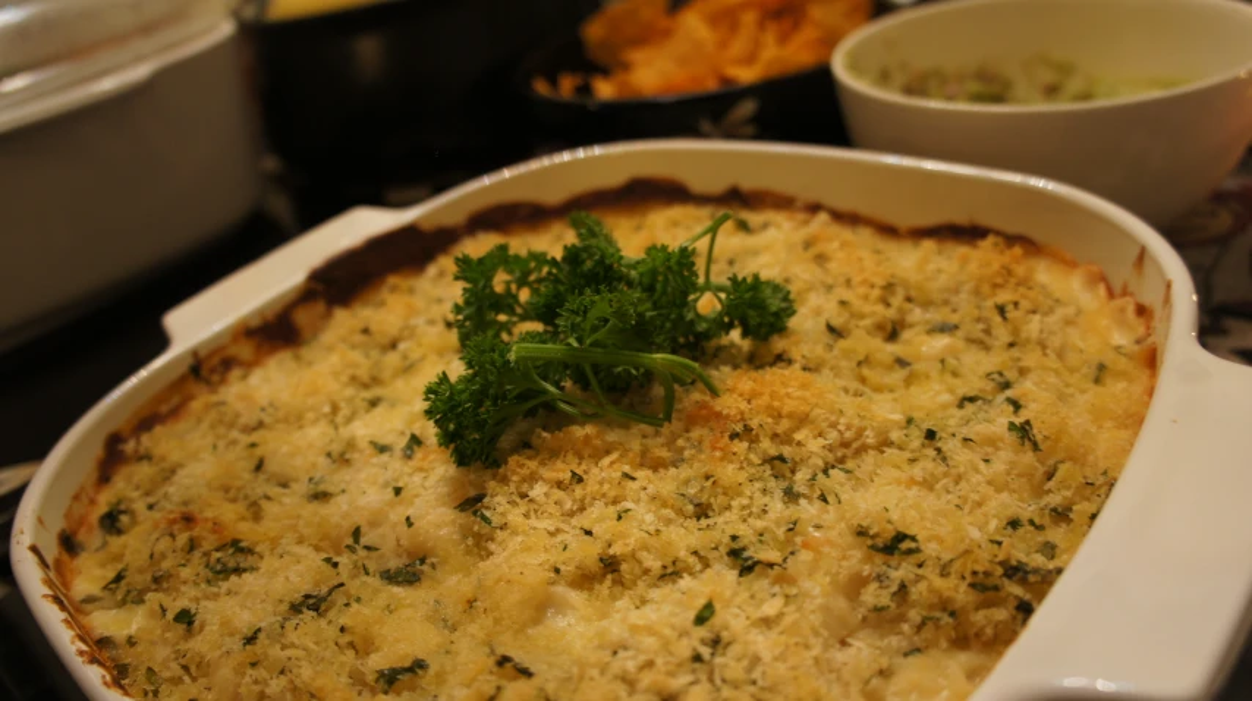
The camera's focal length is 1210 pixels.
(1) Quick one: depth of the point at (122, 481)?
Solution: 31.4 cm
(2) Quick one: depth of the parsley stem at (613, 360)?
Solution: 28.4 cm
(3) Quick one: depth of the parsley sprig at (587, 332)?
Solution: 28.3 cm
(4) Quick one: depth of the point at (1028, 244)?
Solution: 32.2 cm
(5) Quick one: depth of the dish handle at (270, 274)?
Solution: 35.9 cm
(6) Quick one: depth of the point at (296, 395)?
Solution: 32.6 cm
